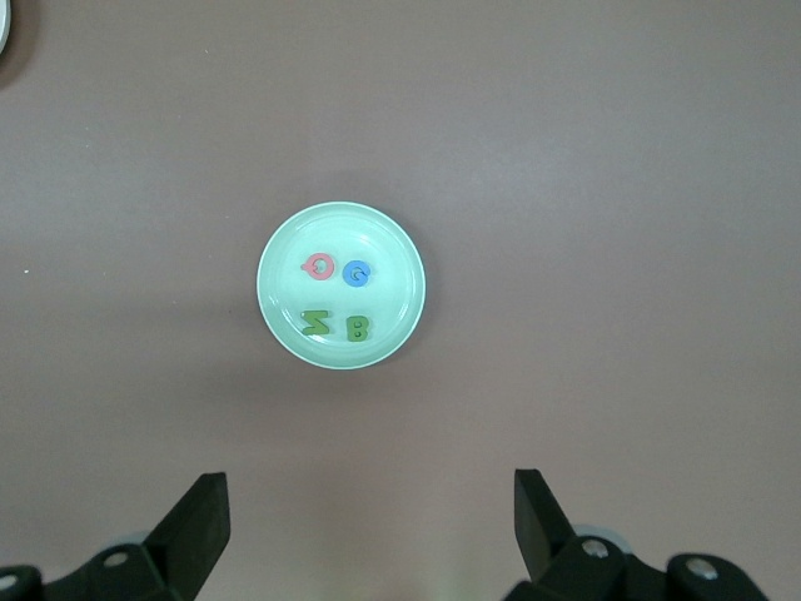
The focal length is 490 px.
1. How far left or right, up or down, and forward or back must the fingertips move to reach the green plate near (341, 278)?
Left: 6.1cm; up: 3.9cm; forward: 43.3cm
